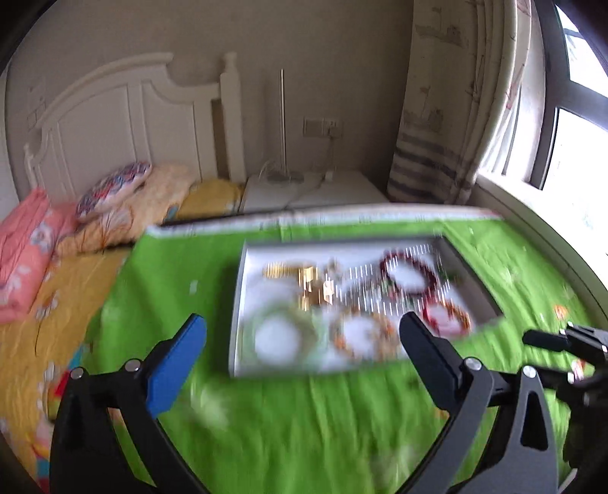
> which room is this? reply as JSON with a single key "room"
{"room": "bedroom"}
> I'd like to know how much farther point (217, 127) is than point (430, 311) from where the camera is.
roughly 60.5 cm
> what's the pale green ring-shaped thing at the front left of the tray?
It looks like a pale green bangle.
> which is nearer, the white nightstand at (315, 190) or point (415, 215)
point (415, 215)
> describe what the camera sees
A shallow tray of bracelets, a bangle and a gold-coloured item sits on a green cloth in a bedroom, with black gripper parts in the foreground and a white headboard, pillows and a curtained window behind.
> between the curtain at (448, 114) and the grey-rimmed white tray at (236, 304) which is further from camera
the curtain
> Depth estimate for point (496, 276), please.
roughly 27.5 cm
